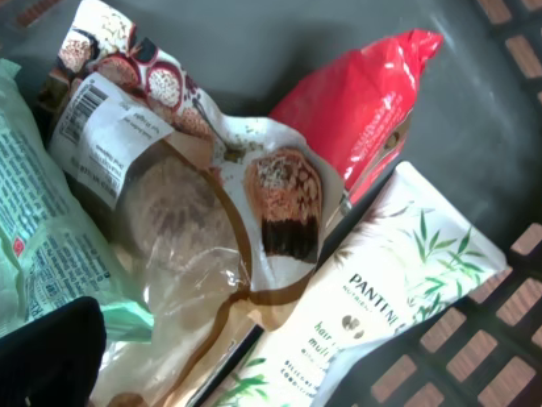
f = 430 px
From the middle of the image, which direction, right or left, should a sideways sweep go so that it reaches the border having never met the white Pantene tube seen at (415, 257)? left
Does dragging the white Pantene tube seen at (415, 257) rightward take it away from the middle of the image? yes
